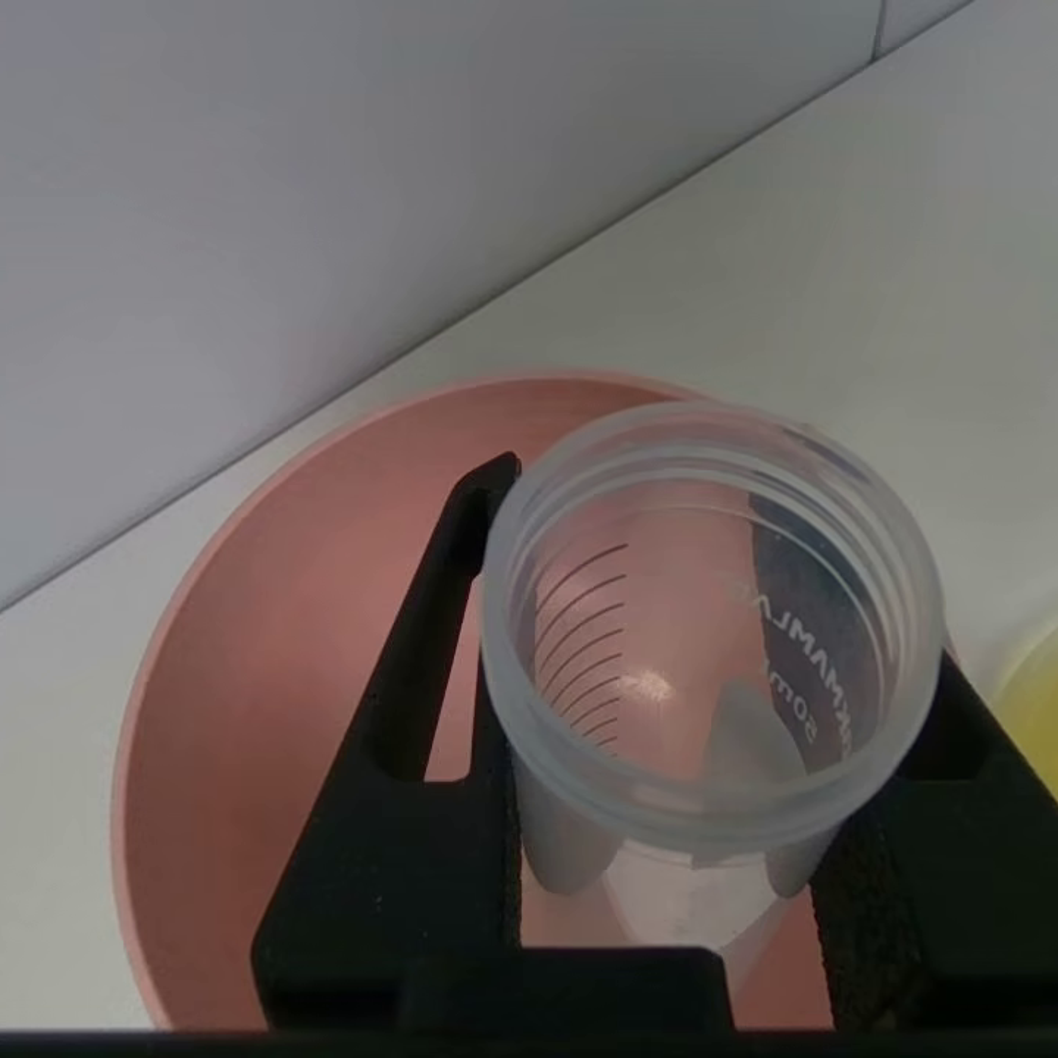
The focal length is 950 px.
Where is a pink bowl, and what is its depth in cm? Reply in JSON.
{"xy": [285, 600], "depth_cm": 20.8}
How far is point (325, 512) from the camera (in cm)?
20.6
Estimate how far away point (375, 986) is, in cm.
6.4
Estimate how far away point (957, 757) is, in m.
0.084
